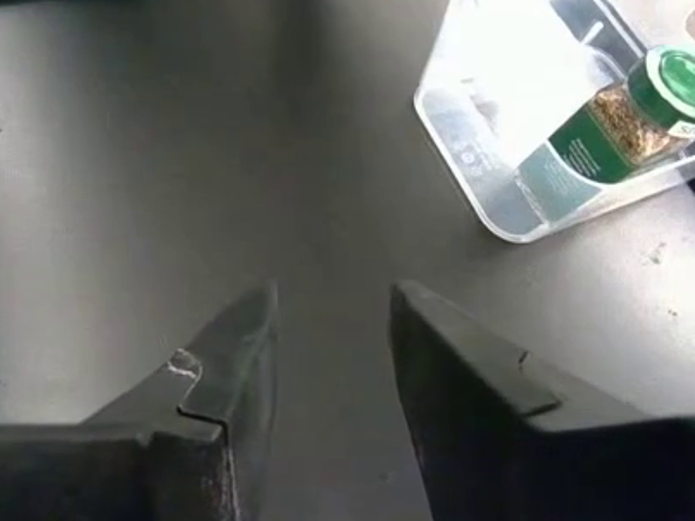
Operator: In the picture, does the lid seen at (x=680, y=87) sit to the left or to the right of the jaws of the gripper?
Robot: right
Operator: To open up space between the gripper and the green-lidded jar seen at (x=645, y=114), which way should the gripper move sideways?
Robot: left
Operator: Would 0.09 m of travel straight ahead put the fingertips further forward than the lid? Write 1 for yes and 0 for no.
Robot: 0
